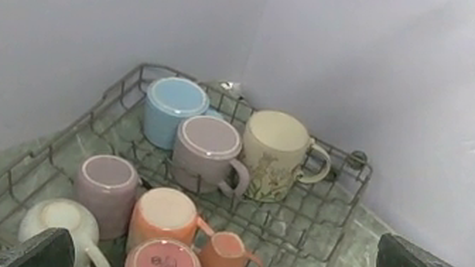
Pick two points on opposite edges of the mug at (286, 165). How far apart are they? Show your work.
Physical size ≈ 13.1 cm
Edges: (286, 113), (286, 195)
Size in pixels = 195 − 113 = 82 px
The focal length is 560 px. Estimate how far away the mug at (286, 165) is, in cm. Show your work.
Depth = focal length × physical size ÷ size in pixels = 560 × 13.1 ÷ 82 = 89.5 cm
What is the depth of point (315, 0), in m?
0.948
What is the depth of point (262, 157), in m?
0.842
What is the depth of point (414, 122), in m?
0.887
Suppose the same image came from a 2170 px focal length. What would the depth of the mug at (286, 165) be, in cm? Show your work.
Depth = focal length × physical size ÷ size in pixels = 2170 × 13.1 ÷ 82 = 346.7 cm
